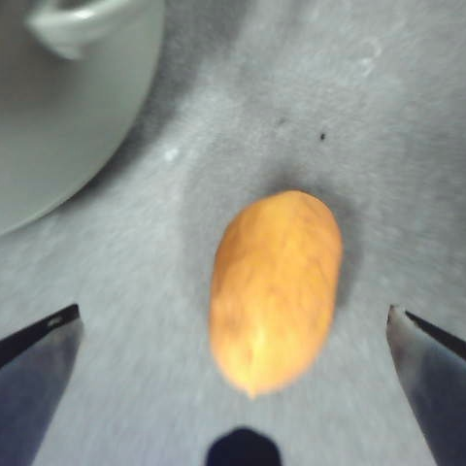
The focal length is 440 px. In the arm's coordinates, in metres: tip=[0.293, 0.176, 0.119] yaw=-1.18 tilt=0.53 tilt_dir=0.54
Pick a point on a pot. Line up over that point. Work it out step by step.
Pot: pixel (36, 116)
Where the gripper would land: (244, 312)
Offset right in the picture ≈ -0.076 m
Offset up in the picture ≈ 0.070 m
Picture right, in the arm's axes = (cos(yaw), sin(yaw)) = (cos(-1.18), sin(-1.18)) = (0.381, -0.925)
Picture up, in the arm's axes = (-sin(yaw), cos(yaw)) = (0.925, 0.381)
Move = offset right · picture right + offset up · picture up = -0.076 · (0.381, -0.925) + 0.070 · (0.925, 0.381) = (0.036, 0.097) m
New position = tip + move = (0.293, 0.176) + (0.036, 0.097) = (0.329, 0.273) m
Distance to move = √(0.036² + 0.097²) = 0.103 m
Lined up before the move (within 0.02 m)? 0.103 ≥ 0.02, so no
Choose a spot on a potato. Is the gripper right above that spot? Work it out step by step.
Potato: pixel (277, 289)
Where the gripper would land: (244, 312)
Offset right in the picture ≈ 0.014 m
Offset up in the picture ≈ 0.010 m
Picture right, in the arm's axes = (cos(yaw), sin(yaw)) = (cos(-1.18), sin(-1.18)) = (0.381, -0.925)
Picture up, in the arm's axes = (-sin(yaw), cos(yaw)) = (0.925, 0.381)
Move = offset right · picture right + offset up · picture up = 0.014 · (0.381, -0.925) + 0.010 · (0.925, 0.381) = (0.015, -0.009) m
New position = tip + move = (0.293, 0.176) + (0.015, -0.009) = (0.308, 0.167) m
Distance to move = √(0.015² + (-0.009)²) = 0.017 m
Lined up (within 0.02 m)? 0.017 < 0.02, so yes
